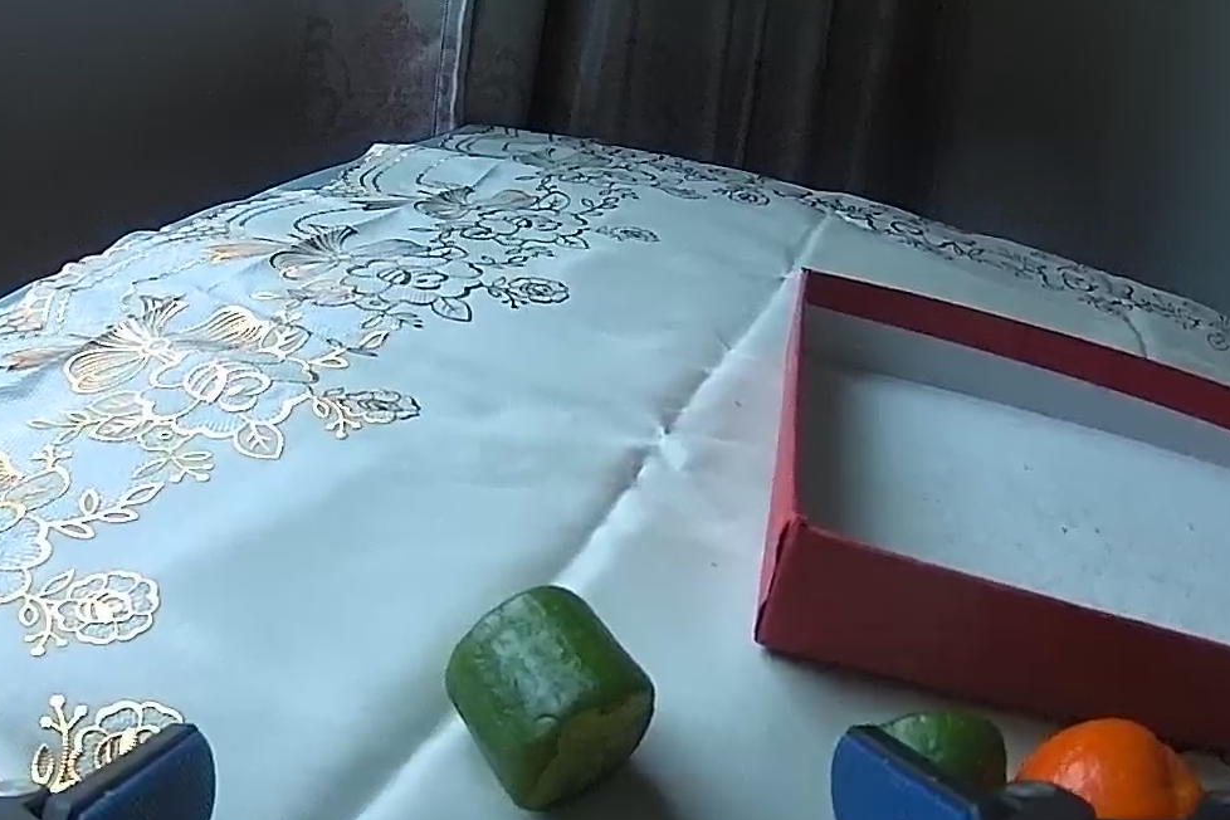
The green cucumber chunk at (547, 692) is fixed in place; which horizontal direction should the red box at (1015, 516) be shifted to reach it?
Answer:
Left.
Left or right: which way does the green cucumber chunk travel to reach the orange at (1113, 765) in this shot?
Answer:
Right.
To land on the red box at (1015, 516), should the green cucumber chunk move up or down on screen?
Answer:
Up.
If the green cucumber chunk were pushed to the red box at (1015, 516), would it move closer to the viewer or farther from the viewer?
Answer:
Farther.
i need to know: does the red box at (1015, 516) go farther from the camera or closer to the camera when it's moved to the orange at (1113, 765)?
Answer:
Closer.
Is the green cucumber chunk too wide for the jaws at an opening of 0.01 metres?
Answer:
Yes.
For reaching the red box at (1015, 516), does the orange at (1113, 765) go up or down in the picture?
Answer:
Up.
